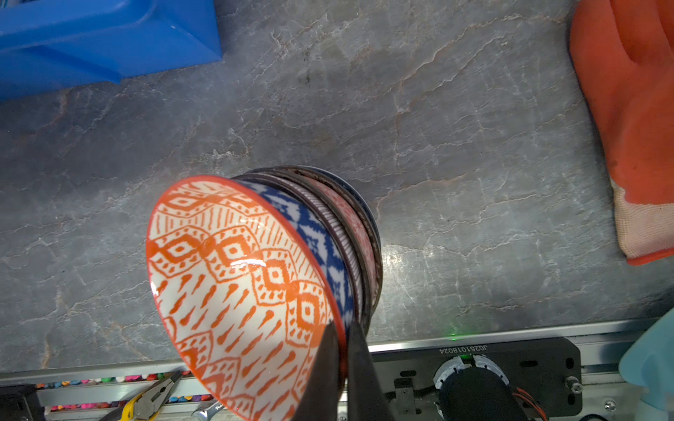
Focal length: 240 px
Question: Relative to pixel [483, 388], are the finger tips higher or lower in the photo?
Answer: higher

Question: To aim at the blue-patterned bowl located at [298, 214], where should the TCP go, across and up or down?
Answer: 1.4 centimeters left, 4.5 centimeters up

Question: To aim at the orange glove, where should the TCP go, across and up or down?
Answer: 20.0 centimeters right, 11.4 centimeters up

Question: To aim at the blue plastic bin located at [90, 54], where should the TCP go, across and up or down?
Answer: 17.9 centimeters left, 10.0 centimeters up

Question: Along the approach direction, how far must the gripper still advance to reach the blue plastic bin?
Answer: 13.9 centimeters

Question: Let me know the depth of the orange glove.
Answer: 16.7 centimeters

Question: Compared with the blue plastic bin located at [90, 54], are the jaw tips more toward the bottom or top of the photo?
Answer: bottom

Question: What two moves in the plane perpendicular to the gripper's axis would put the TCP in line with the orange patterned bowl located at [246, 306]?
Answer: 5.8 centimeters left, 3.5 centimeters down

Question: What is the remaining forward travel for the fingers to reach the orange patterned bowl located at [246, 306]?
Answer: 4.6 centimeters

